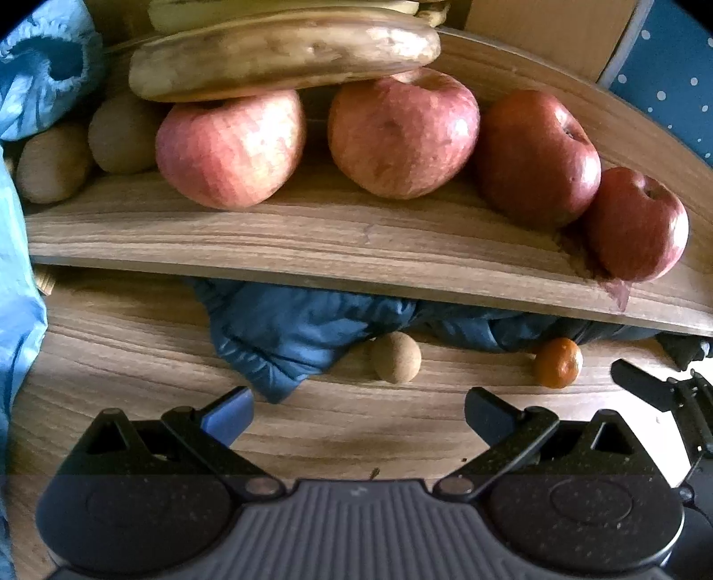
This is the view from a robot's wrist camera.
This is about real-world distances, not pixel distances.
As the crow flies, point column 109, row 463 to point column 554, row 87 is 10 in.
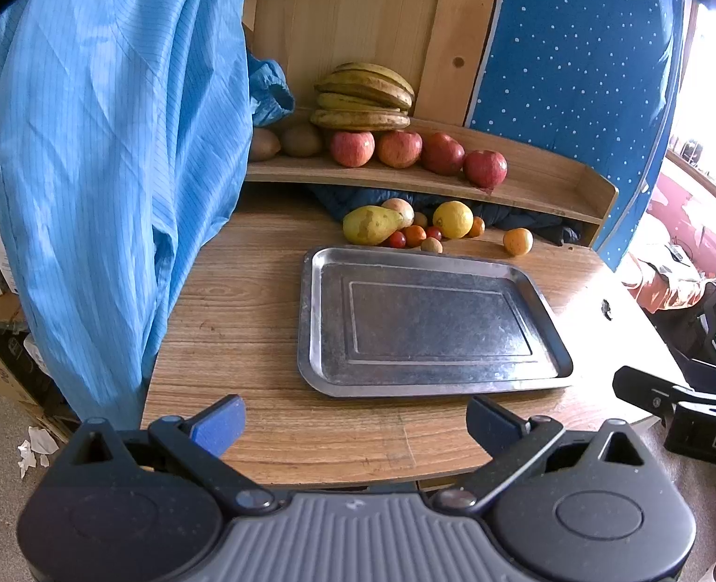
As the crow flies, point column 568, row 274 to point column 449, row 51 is 16 in.
